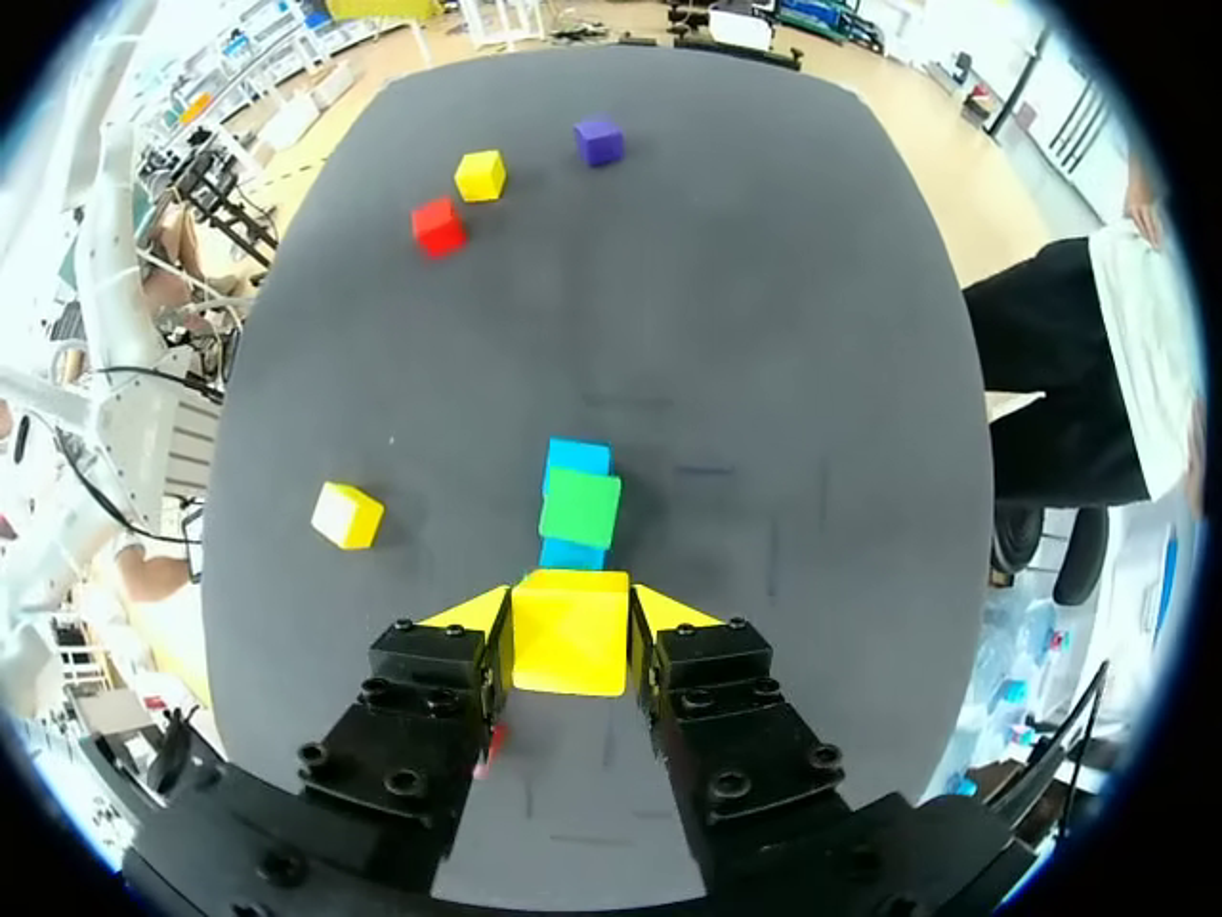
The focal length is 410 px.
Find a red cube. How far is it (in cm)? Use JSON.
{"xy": [440, 230], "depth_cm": 24.5}
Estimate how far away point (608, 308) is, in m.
0.247
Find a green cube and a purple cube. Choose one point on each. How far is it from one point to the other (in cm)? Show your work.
Green cube: pixel (583, 501), depth ≈ 16.6 cm
Purple cube: pixel (600, 142), depth ≈ 25.1 cm
Offset across the image ≈ 26.0 cm
Depth offset = 25.1 − 16.6 = 8.5 cm
Total distance = √(offset across the image² + depth offset²) = √(26.0² + 8.5²) = 27.4 cm
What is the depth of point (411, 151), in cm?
30.6
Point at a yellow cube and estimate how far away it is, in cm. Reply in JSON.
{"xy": [482, 170], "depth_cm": 24.8}
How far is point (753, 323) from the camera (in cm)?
23.7
